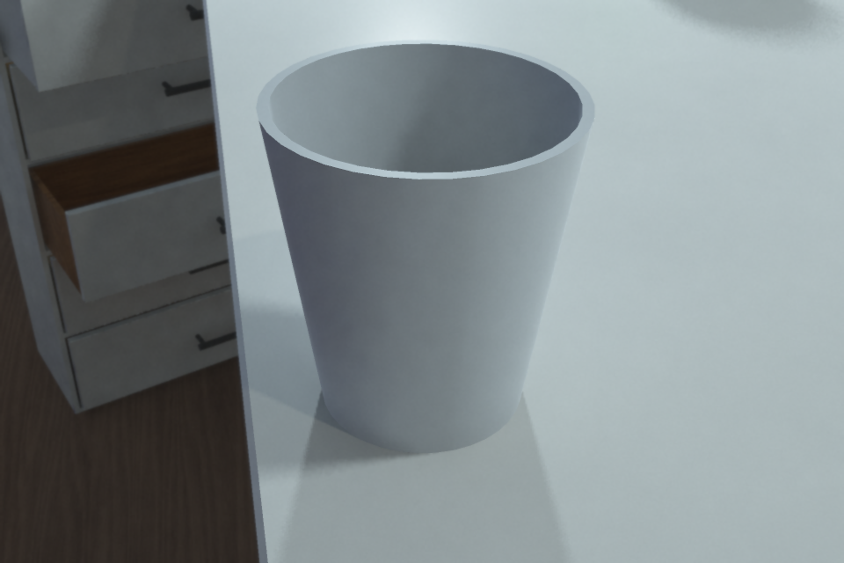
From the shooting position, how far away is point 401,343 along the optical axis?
261mm

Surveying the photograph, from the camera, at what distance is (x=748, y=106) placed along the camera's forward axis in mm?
484

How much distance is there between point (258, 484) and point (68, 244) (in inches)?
45.94

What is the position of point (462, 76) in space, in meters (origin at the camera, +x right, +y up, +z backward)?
(0.011, 0.058, -0.298)

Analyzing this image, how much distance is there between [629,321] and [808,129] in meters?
0.178

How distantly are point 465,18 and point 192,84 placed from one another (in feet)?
3.059

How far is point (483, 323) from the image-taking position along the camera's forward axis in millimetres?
261

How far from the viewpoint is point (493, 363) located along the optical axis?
273 millimetres

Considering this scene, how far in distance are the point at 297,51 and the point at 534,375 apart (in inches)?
10.92

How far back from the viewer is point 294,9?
58.7 centimetres

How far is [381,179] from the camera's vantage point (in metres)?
0.229

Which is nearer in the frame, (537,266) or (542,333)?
(537,266)

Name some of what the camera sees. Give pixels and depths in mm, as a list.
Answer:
- cup [424, 246]: 241 mm

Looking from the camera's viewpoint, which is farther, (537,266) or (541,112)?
(541,112)

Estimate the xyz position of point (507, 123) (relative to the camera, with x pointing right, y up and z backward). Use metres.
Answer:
(0.024, 0.044, -0.296)

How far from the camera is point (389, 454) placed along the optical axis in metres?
0.288

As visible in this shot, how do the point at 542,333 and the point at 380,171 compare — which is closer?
the point at 380,171

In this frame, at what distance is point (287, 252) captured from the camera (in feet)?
1.228
